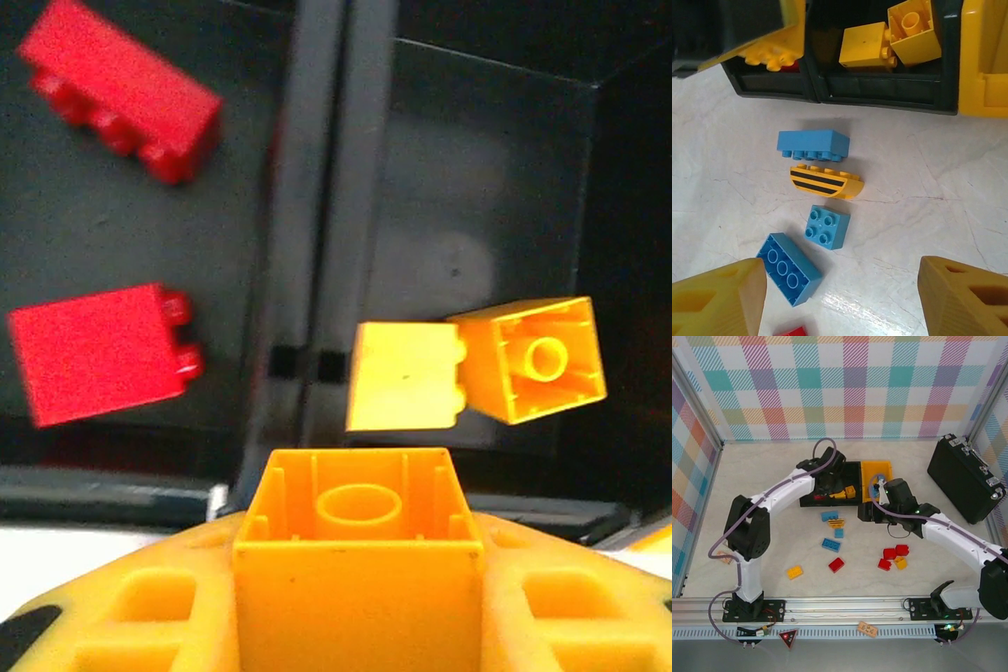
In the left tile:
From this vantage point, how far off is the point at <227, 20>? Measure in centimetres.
Close to 18.2cm.
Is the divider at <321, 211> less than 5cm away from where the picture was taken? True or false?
False.
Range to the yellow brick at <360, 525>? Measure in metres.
About 0.080m.
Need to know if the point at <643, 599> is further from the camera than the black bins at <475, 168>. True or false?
False.
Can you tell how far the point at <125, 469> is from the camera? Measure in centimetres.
That's 14.4cm.
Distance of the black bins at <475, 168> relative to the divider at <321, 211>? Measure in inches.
The distance is about 4.2in.
